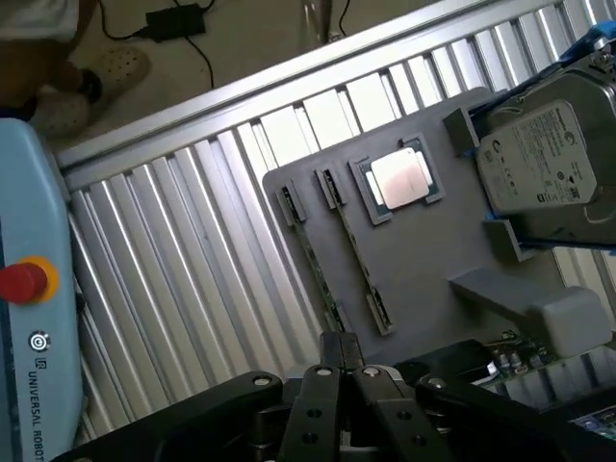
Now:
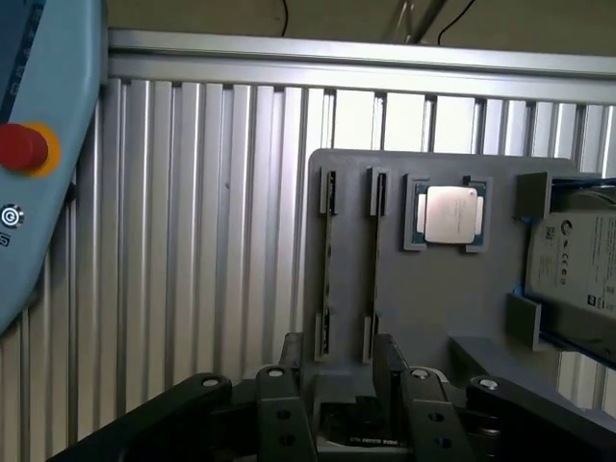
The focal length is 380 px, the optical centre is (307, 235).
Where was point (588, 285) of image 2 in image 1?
[533, 186]
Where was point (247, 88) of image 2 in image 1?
[186, 150]
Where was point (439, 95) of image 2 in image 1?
[346, 83]
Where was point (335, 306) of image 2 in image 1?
[339, 297]
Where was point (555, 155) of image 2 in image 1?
[468, 87]
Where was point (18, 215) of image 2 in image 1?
[44, 337]
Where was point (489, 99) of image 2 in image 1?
[389, 67]
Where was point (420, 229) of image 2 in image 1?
[380, 202]
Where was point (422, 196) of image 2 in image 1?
[368, 174]
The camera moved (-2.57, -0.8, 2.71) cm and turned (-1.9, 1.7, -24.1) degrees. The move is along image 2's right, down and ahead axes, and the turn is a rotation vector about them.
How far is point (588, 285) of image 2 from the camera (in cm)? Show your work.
Same point in image 1: (533, 186)
Lens distortion: small
Corrected for the turn = (533, 186) rotated by (1.9, -1.7, 24.1) degrees = (521, 267)
Disparity in x = 521 − 588 = -67 px
Pixels from centre = 521 − 307 = 214 px
Depth = (focal length × move right − pixels from centre × move ahead) / disparity = (380 × (-2.57) − 214 × 2.71) / (-67) = (-976.6 − 579.94) / (-67) = -1556.54 / (-67) = 23.2 cm
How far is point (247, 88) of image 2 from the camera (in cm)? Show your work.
Same point in image 1: (186, 150)
Lens distortion: small
Corrected for the turn = (186, 150) rotated by (1.9, -1.7, 24.1) degrees = (221, 91)
Disparity in x = 221 − 247 = -26 px
Pixels from centre = 221 − 307 = -86 px
Depth = (focal length × move right − pixels from centre × move ahead) / disparity = (380 × (-2.57) − (-86) × 2.71) / (-26) = (-976.6 − (-233.06)) / (-26) = -743.54 / (-26) = 28.6 cm
